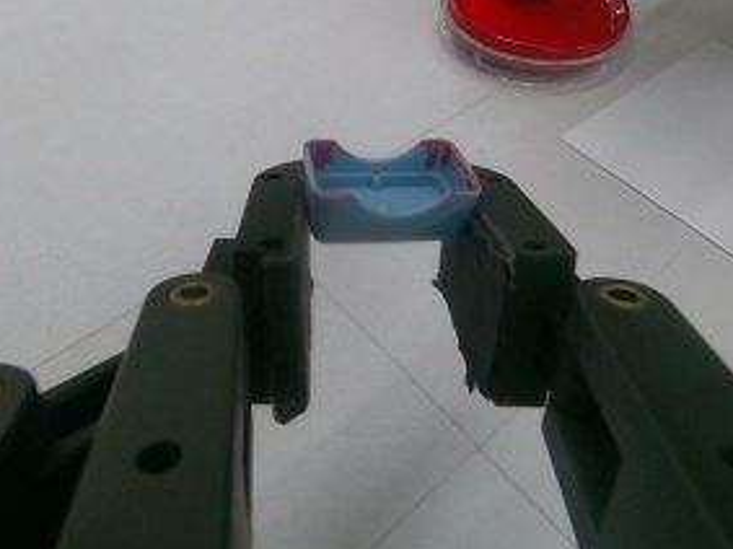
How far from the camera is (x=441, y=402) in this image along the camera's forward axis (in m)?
0.151

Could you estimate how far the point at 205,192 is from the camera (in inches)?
7.47

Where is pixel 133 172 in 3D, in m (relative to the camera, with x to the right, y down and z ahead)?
(-0.083, -0.036, 0.194)

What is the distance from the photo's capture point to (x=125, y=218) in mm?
182

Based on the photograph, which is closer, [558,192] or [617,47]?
[558,192]

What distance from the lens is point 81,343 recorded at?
0.508 ft

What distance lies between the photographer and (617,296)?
76mm

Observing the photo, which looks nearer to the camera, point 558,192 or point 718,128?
point 558,192

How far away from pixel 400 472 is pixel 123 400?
97 mm

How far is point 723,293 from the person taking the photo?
175 millimetres

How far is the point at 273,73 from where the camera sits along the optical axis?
0.229 metres

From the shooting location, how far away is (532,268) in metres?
0.076

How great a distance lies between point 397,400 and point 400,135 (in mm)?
104

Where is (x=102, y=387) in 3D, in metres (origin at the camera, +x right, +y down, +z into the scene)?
(-0.033, 0.014, 0.069)

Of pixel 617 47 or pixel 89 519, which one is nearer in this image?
pixel 89 519

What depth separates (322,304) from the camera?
166 mm

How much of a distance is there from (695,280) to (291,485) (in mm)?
136

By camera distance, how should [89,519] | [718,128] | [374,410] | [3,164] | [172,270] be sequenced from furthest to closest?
[718,128] → [3,164] → [172,270] → [374,410] → [89,519]

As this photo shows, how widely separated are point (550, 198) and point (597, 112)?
0.053m

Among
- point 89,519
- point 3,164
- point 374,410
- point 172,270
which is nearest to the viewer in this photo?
point 89,519

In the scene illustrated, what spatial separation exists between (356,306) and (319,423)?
3.7cm

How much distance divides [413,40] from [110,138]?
0.134 metres

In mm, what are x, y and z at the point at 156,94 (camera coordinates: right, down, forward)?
(-84, -72, 219)
